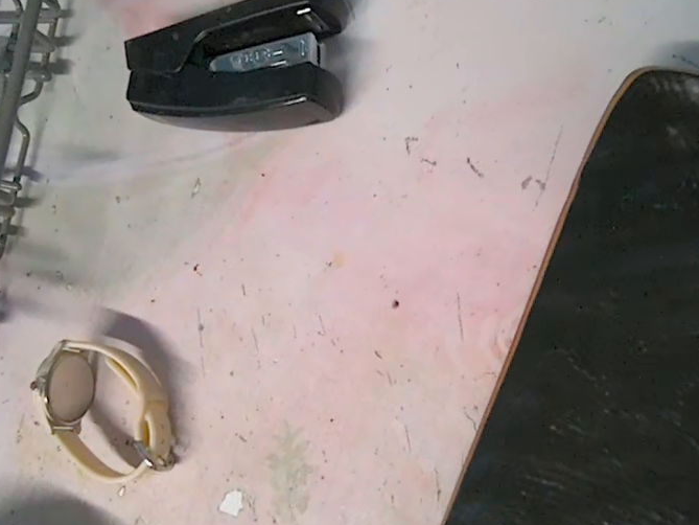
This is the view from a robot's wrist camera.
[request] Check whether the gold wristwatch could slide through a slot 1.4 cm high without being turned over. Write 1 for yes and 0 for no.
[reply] 0
